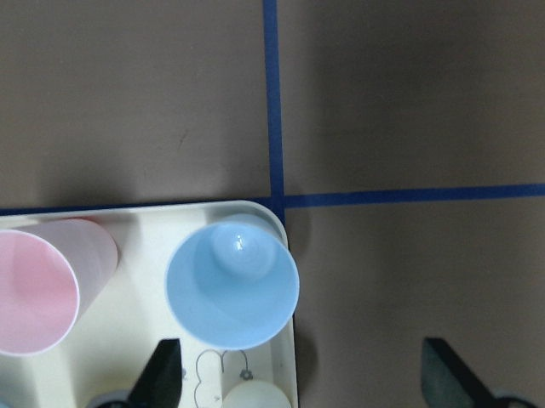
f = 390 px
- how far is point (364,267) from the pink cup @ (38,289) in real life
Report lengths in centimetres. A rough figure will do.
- around 24 cm
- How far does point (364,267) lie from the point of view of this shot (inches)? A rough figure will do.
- around 12 in
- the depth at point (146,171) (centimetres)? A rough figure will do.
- around 30 cm
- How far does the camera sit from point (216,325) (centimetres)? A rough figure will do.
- around 25 cm
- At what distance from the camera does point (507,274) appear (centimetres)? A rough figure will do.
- around 31 cm
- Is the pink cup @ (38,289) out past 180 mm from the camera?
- yes
